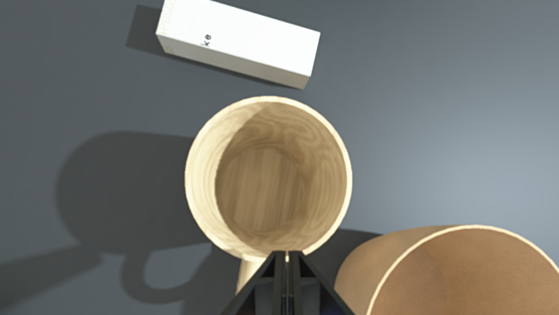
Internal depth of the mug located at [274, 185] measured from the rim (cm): 8.9 cm
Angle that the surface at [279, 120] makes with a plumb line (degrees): 4°
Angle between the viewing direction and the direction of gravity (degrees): 11°
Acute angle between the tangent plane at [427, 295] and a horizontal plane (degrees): 0°
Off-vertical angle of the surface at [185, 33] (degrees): 90°
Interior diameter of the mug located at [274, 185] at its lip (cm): 7.4 cm
